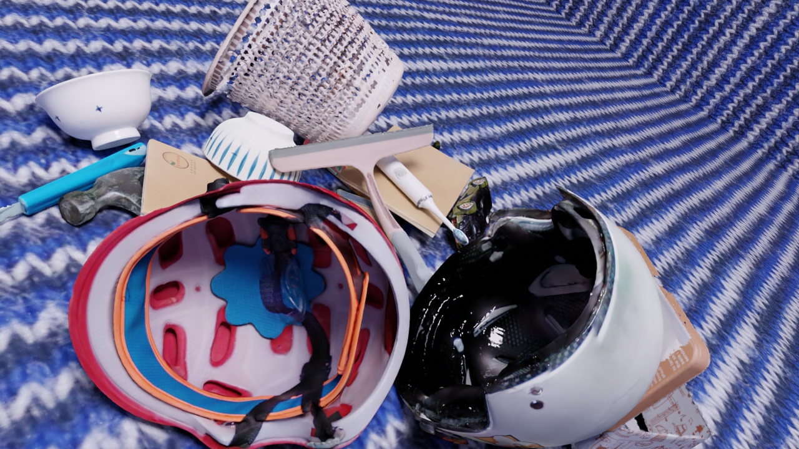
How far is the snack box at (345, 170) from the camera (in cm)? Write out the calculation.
Opposite edges: (303, 141), (395, 188)
Real span across the line of sight ≈ 14.7 cm
Span in the image = √((395 − 303)² + (188 − 141)²) = 103 px
Focal length ≈ 570 px
Distance from the camera = focal length × real span ÷ span in the image = 570 × 14.7 ÷ 103 = 81.3 cm
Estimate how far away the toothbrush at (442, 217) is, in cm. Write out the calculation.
Opposite edges: (433, 142), (448, 226)
Real span across the line of sight ≈ 13.2 cm
Span in the image = √((448 − 433)² + (226 − 142)²) = 85 px
Distance from the camera = focal length × real span ÷ span in the image = 570 × 13.2 ÷ 85 = 88.5 cm
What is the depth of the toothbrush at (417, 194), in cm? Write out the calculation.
Opposite edges: (382, 157), (468, 243)
Real span across the line of sight ≈ 16.1 cm
Span in the image = √((468 − 382)² + (243 − 157)²) = 122 px
Distance from the camera = focal length × real span ÷ span in the image = 570 × 16.1 ÷ 122 = 75.2 cm
